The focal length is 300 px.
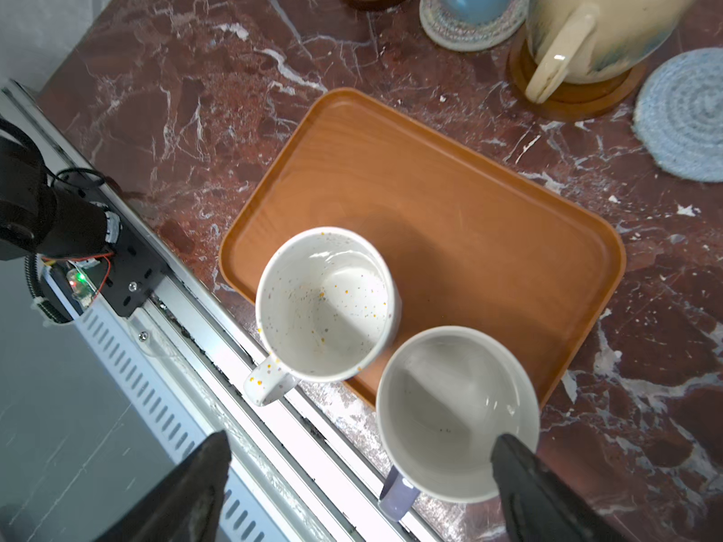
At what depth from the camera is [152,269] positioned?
1.057ft

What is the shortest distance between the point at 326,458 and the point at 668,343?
0.282 metres

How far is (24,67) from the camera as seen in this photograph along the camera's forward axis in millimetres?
447

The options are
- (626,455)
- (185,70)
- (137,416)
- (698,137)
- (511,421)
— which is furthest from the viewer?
(185,70)

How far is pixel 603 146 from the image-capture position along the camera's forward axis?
268mm

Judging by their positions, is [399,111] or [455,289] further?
[399,111]

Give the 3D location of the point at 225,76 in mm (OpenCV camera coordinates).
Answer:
(-163, -217, 363)

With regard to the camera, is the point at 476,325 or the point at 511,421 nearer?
the point at 511,421

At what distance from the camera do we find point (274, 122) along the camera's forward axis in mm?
338

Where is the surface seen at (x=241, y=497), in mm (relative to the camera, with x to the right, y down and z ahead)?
(-106, 188, 268)

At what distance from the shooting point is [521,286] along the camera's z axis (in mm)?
256

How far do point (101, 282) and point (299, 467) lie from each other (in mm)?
283

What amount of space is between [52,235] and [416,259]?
338 millimetres

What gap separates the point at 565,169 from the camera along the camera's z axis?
0.270 m

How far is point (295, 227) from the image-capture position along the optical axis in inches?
12.03

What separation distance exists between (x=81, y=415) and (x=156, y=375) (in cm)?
9.5

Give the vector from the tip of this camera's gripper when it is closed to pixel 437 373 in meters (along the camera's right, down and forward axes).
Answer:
(0.065, 0.028, 0.157)

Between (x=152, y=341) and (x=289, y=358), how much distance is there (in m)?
0.208

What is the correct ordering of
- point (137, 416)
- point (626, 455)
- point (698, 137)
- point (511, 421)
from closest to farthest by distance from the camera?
point (511, 421)
point (626, 455)
point (698, 137)
point (137, 416)

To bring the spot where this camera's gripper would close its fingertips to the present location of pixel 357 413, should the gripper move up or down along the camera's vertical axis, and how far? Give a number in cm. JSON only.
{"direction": "down", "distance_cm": 6.5}

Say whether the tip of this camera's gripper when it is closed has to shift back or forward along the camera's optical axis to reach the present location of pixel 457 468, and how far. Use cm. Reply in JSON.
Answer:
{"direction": "forward", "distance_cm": 9.6}

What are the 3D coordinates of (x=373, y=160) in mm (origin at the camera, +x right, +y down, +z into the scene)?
(12, -102, 303)

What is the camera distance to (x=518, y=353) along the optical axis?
24.6cm

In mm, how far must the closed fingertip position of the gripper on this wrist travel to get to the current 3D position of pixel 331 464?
202

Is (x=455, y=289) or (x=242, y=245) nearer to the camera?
(x=455, y=289)

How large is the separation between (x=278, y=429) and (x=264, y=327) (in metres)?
0.132

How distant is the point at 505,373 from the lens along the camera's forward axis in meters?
0.175
